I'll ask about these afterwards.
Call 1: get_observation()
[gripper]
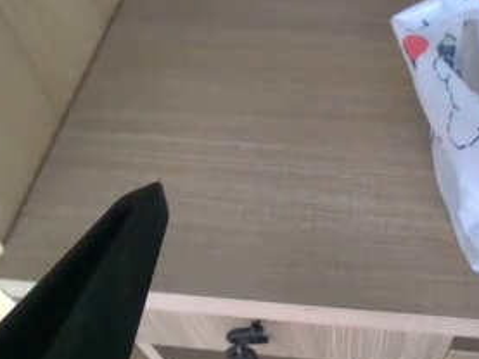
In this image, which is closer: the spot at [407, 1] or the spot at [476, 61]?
the spot at [476, 61]
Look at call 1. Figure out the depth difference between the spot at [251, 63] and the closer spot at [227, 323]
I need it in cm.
7.2 cm
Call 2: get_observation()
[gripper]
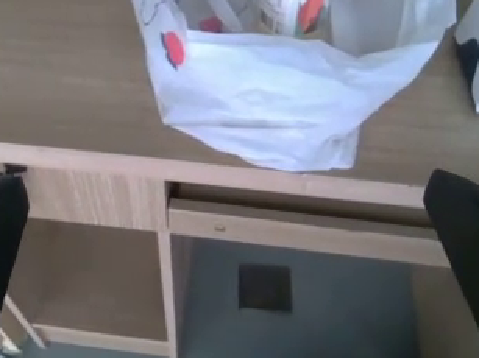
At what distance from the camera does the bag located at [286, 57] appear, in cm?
39.0 cm
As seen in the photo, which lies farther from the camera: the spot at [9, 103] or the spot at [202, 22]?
the spot at [202, 22]
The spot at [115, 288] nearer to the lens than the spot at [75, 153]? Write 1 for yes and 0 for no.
0
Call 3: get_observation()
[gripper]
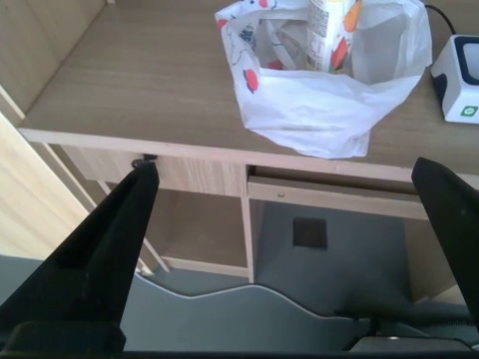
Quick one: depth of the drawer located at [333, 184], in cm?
52.0 cm
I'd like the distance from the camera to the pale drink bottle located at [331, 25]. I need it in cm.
43.4 cm
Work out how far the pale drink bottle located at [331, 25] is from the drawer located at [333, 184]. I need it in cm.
23.0 cm
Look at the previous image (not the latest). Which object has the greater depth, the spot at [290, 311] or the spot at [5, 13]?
the spot at [290, 311]
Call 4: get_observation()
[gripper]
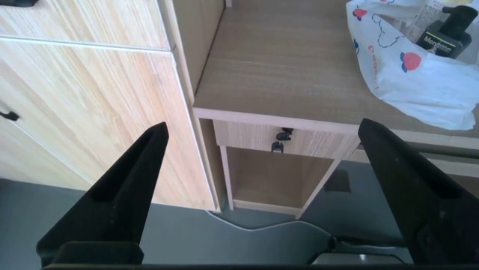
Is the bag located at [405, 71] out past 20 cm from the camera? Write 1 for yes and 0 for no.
1
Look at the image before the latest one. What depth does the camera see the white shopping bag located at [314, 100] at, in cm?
37.8 cm
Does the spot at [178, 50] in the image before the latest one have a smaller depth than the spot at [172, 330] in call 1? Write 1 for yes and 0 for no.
0
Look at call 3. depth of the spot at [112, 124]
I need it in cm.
46.9 cm
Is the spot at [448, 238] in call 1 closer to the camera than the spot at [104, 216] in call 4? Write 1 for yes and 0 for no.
0
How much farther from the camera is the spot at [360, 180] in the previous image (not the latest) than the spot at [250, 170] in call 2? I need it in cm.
6.6 cm
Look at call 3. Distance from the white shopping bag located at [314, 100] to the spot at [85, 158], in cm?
37.0 cm
